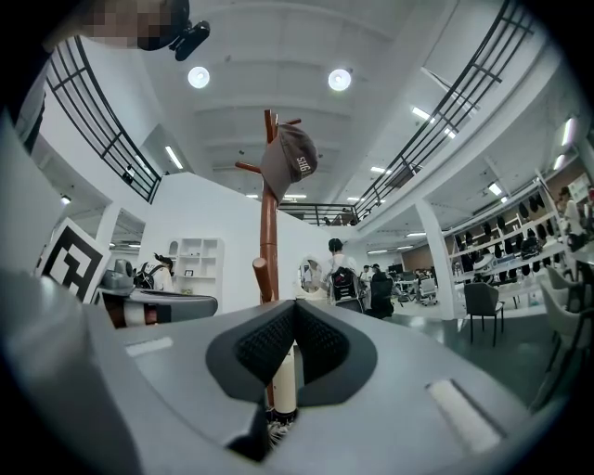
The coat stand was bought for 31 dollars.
Question: Who's farther from the camera here, the low peg at (262, 273) or the rack at (270, 213)? Format: JSON
Answer: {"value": "rack"}

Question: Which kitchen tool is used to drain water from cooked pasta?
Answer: A colander

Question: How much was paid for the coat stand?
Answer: 31 dollars

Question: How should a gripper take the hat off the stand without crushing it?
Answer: Pinch it gently by the brim or edge and lift it up until it clears the peg.

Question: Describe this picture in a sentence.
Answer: A fisheye view over a gripper's dark jaws shows a cap hanging on a reddish-brown wooden coat stand in a bright, white-walled room with people in the background.

Question: What's the distance from my viewpoint to the grey cap at (289, 159), in metres? Format: JSON
Answer: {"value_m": 0.30}

